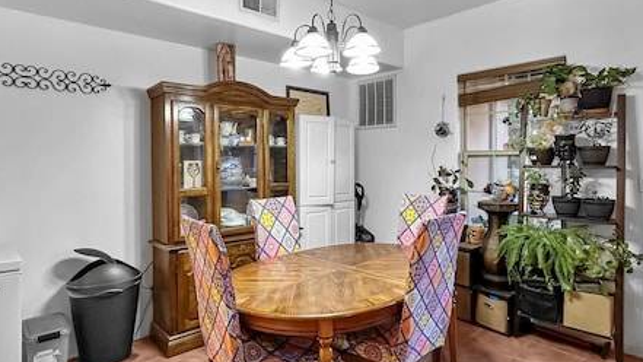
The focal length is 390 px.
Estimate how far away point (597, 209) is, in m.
2.72
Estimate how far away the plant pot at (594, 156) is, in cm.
275.2
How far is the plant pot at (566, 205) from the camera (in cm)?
283.6
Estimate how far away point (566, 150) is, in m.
2.81
